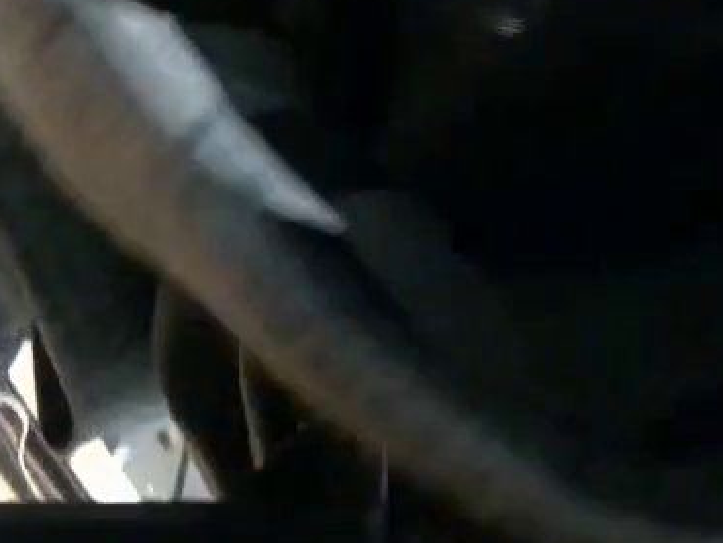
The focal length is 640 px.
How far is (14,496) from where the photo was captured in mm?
590

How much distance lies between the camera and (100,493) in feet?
2.37

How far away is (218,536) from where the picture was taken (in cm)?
3.8

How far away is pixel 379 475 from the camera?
0.214 ft

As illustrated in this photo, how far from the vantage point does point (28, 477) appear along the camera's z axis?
607 mm

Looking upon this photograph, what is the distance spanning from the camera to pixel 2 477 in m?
0.58
